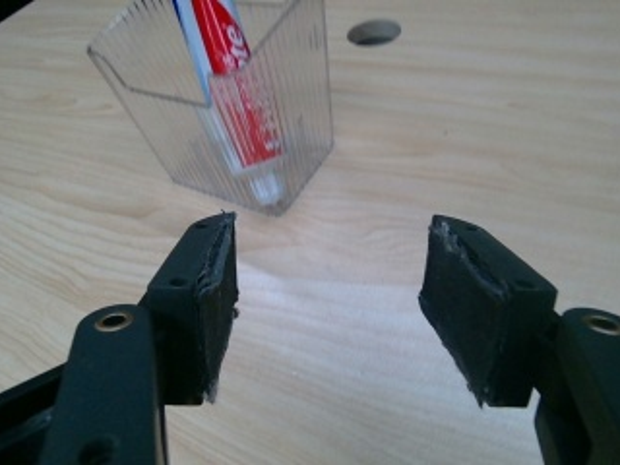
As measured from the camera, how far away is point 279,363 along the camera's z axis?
21.0 centimetres

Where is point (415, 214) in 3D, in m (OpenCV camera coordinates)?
(0.063, -0.011, 0.254)

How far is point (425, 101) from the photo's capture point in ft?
1.044

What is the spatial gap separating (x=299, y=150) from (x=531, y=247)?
0.461 ft

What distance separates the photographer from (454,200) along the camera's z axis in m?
0.256

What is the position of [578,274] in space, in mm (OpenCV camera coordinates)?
(135, 21, 214)

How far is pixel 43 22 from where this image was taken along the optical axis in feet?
1.819

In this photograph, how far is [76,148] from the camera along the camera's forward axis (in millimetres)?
356

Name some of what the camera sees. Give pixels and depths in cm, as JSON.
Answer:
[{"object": "holder", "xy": [221, 124], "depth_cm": 21.5}]

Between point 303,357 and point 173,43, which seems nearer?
point 303,357

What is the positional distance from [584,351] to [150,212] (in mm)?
276

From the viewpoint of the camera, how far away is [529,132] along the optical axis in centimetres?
28.1

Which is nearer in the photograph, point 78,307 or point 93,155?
point 78,307

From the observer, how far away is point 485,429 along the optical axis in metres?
0.178

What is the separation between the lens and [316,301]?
22.8 cm

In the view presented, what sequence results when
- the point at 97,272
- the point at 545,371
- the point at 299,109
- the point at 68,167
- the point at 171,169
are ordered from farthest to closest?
the point at 68,167
the point at 171,169
the point at 97,272
the point at 299,109
the point at 545,371

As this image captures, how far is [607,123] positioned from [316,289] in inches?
8.61

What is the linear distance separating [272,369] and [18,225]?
9.19 inches
